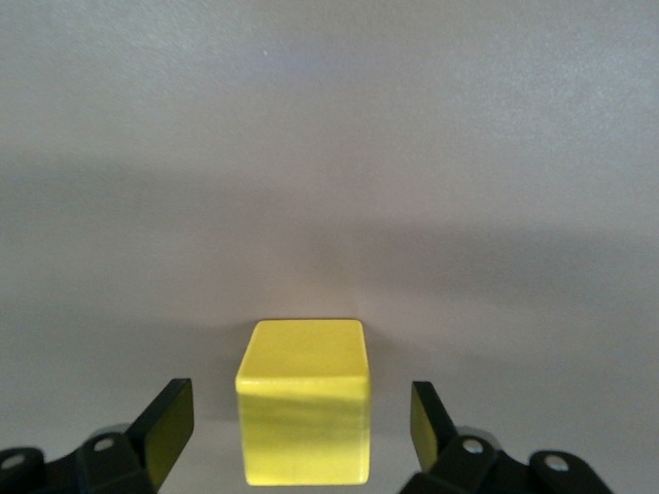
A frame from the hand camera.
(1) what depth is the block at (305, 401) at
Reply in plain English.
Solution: It's roughly 15.3 cm from the lens.
